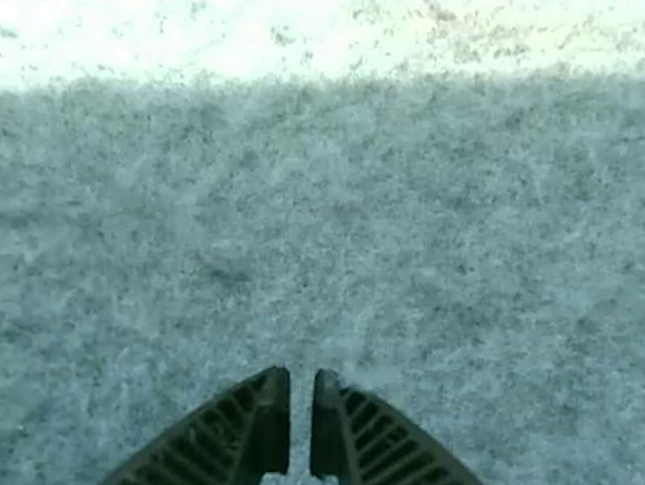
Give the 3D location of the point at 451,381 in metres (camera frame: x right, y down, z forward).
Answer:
(0.030, 0.032, 0.149)

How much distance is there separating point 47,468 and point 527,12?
166mm

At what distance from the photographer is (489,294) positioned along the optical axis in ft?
0.51

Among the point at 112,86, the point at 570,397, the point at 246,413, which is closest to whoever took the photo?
the point at 246,413

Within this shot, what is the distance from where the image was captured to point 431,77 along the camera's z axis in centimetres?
17.4

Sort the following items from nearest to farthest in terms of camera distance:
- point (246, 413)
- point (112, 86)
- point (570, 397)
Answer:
1. point (246, 413)
2. point (570, 397)
3. point (112, 86)

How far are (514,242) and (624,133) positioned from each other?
0.04 m

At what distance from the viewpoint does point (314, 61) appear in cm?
17.6

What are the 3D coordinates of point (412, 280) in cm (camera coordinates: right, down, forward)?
(2.2, 0.9, 15.6)

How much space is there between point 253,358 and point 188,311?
1.9 cm

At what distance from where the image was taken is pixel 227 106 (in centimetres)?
17.2

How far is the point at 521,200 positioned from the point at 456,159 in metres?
0.02

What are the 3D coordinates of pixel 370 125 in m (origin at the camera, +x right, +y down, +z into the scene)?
(0.013, -0.030, 0.170)

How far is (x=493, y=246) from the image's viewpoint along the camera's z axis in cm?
15.9

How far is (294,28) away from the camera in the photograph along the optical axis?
0.589ft

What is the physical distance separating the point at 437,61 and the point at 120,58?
85mm

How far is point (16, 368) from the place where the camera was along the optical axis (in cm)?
15.1

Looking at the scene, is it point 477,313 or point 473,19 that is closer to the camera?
point 477,313

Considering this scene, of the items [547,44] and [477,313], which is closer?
[477,313]

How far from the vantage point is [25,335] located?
0.15m

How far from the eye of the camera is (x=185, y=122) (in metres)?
0.17

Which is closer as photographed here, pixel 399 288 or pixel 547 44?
pixel 399 288

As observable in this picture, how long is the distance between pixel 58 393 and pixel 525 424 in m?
0.11
